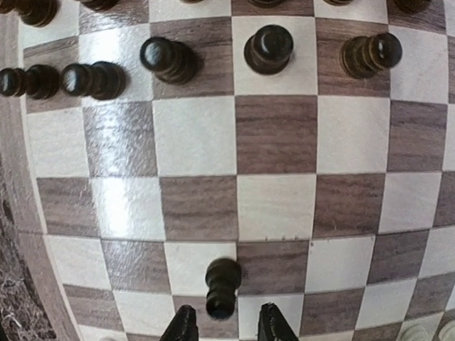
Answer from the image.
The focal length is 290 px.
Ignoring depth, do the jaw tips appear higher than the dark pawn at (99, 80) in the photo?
no
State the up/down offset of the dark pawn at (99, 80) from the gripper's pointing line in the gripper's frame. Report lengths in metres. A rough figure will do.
0.08 m up
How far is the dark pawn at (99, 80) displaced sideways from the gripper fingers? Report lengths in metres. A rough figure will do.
0.04 m left
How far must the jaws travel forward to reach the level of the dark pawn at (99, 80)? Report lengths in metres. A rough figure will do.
~0.03 m
